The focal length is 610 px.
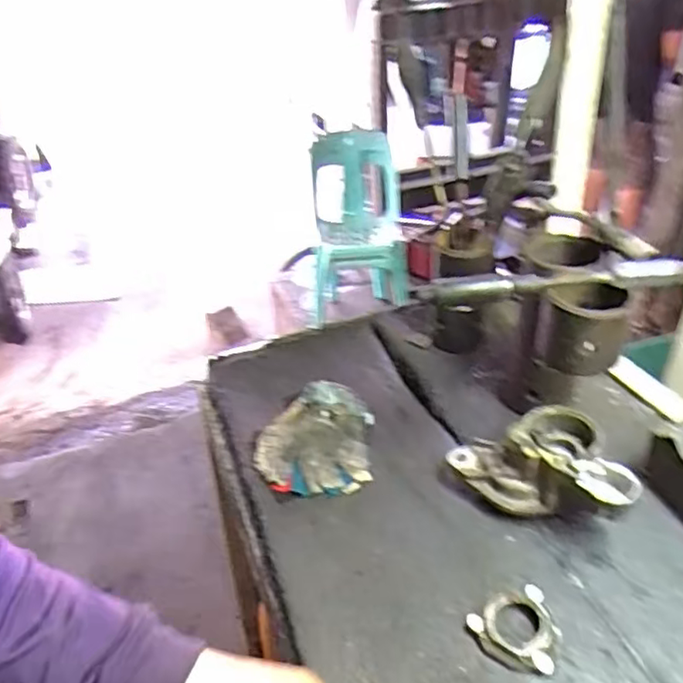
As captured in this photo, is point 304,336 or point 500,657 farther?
point 304,336

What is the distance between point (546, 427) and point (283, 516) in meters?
0.32

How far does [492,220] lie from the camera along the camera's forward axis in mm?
885

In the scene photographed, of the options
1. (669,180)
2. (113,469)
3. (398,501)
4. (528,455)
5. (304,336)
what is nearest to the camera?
(528,455)

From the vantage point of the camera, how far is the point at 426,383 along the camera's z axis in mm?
926

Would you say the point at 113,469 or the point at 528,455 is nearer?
the point at 528,455

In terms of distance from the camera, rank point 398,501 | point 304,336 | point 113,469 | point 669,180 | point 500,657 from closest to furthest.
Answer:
point 500,657, point 398,501, point 304,336, point 113,469, point 669,180

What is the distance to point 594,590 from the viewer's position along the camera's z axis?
2.033 ft

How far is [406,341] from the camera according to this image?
965 mm

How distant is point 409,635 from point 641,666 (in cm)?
21.1

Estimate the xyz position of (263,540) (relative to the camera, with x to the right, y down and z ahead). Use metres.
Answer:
(-0.090, 0.230, 0.710)

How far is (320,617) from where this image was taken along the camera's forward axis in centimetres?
61.6

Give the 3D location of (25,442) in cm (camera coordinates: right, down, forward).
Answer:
(-126.5, 40.3, 245.2)

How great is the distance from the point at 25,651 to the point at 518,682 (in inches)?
16.22

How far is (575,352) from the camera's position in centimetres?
64.3

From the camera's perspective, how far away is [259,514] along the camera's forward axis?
29.13 inches

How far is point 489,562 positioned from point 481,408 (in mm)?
245

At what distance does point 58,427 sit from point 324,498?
2099mm

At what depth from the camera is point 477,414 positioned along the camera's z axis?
2.739 feet

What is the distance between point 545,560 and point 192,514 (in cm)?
133.4

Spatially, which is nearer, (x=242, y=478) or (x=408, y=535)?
(x=408, y=535)

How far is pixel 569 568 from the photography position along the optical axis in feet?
2.10

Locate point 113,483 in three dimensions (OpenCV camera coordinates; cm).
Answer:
(-71.0, 44.1, 190.7)
